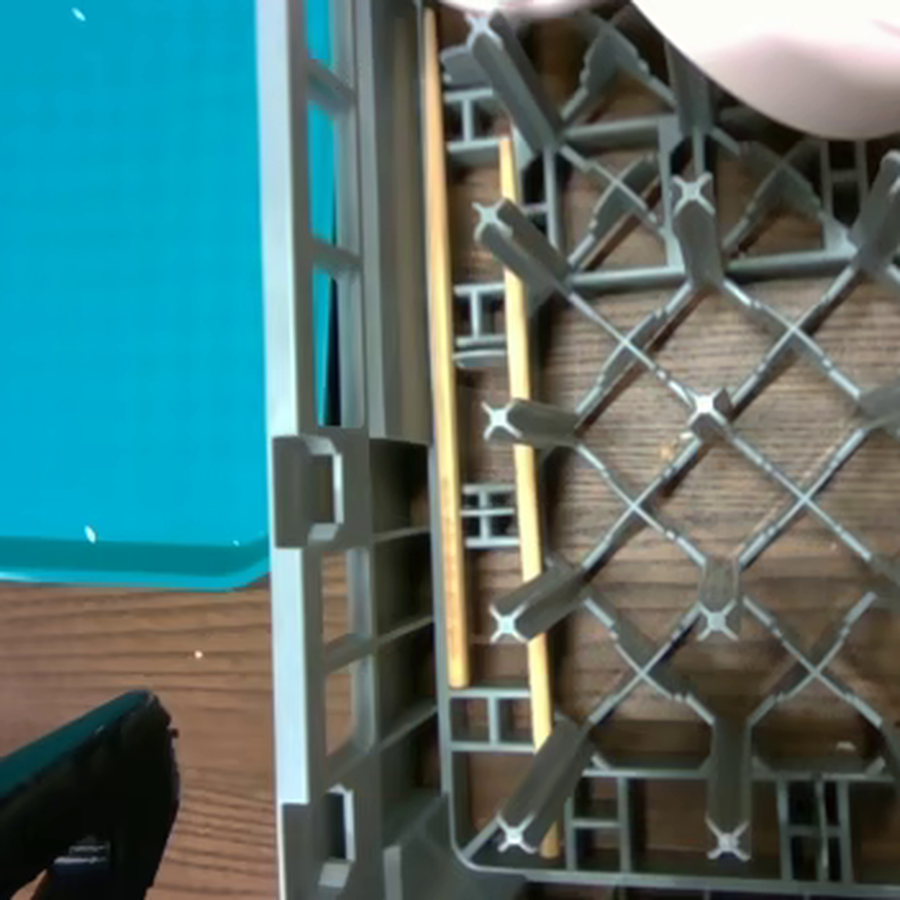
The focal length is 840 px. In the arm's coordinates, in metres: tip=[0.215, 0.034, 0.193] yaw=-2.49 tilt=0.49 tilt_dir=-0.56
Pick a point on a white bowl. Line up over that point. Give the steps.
White bowl: at (839, 50)
Where the gripper would land: (676, 552)
Error right in the picture ≈ 0.042 m
Error up in the picture ≈ 0.120 m
Picture right, in the arm's axes = (cos(yaw), sin(yaw)) = (cos(-2.49), sin(-2.49)) = (-0.795, -0.606)
Picture up, in the arm's axes = (-sin(yaw), cos(yaw)) = (0.606, -0.795)
Move = error right * picture right + error up * picture up = 0.042 * (-0.795, -0.606) + 0.120 * (0.606, -0.795) = (0.039, -0.121) m
Target = tip + move = (0.215, 0.034) + (0.039, -0.121) = (0.254, -0.087) m
Length of the move = sqrt(0.039^2 + (-0.121)^2) = 0.127 m
Lined up before the move (within 0.02 m)? 0.127 >= 0.02, so no
